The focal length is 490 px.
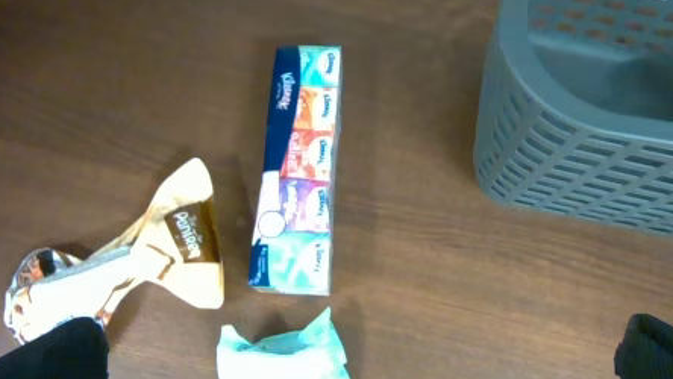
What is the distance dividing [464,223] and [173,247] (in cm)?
30.0

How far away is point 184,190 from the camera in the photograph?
525 mm

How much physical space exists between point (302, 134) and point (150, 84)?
216 millimetres

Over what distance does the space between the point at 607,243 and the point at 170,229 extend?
0.462 metres

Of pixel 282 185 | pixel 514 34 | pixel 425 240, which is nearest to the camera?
pixel 514 34

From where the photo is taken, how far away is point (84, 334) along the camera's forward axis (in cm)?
9.2

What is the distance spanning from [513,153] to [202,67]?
0.393 meters

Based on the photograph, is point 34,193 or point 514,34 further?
point 34,193

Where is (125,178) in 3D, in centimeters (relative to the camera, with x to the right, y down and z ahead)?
(-22.9, -1.3, 56.1)

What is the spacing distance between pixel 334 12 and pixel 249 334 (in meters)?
0.404

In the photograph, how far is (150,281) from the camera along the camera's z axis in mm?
522

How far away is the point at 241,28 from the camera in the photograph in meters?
0.629

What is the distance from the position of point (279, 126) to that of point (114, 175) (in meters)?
0.195

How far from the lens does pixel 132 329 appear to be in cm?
50.6

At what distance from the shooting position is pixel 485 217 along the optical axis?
53.7 centimetres

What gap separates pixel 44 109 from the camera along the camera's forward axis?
0.591 metres

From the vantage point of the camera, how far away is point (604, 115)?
269 mm

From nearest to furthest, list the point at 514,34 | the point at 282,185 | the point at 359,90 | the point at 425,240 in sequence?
the point at 514,34 → the point at 282,185 → the point at 425,240 → the point at 359,90

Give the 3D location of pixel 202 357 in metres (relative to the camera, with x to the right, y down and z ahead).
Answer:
(-0.128, 0.162, 0.496)

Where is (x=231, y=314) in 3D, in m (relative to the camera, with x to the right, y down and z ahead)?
(-0.104, 0.125, 0.509)

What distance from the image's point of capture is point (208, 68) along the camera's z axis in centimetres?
60.9

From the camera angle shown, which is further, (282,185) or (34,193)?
(34,193)
